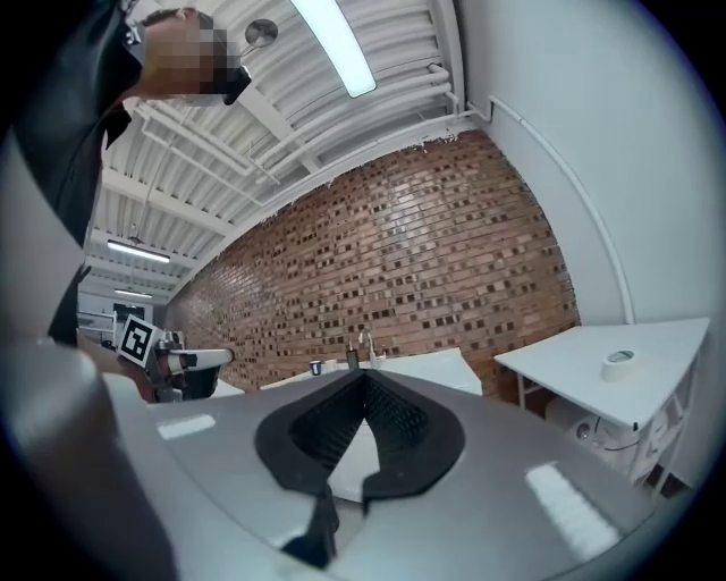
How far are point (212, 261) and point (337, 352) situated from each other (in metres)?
2.762

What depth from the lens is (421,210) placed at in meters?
1.112

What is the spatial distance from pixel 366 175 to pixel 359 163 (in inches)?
7.90

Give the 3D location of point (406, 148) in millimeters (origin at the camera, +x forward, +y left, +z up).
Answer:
(1244, -351, 1227)

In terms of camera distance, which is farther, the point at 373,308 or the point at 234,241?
the point at 234,241

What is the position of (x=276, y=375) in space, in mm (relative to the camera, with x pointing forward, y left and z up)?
(1364, 825, -797)

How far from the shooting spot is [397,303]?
107.6 centimetres

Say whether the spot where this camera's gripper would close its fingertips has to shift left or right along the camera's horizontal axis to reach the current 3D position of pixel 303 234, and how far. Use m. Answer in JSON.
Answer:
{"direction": "left", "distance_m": 0.576}

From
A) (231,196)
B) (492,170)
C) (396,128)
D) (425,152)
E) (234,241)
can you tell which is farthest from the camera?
(234,241)

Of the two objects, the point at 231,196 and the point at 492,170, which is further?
the point at 231,196

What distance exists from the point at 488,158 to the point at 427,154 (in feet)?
1.606

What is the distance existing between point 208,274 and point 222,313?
1.055 m

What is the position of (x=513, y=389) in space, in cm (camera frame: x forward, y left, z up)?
(72.6, -84.9, -59.2)

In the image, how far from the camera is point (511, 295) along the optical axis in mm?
825

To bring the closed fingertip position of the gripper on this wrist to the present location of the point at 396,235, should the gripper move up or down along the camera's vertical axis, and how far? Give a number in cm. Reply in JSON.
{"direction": "up", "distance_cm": 41.5}

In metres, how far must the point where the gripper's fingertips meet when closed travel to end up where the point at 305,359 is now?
1.356

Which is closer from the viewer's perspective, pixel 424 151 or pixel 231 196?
pixel 424 151

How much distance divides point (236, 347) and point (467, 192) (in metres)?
2.686

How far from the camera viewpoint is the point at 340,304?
1225 millimetres

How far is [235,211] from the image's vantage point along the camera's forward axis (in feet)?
6.710

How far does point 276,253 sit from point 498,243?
6.128ft

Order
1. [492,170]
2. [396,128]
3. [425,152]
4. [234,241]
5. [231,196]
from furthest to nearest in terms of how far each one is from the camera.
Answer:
1. [234,241]
2. [231,196]
3. [396,128]
4. [425,152]
5. [492,170]

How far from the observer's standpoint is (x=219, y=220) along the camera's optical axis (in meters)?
2.044

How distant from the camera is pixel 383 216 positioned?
1.213 metres

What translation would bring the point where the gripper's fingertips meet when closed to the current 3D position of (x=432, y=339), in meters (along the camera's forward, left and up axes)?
(0.854, -0.399, -0.257)

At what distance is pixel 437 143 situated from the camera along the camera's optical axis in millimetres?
1143

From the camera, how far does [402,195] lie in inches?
46.65
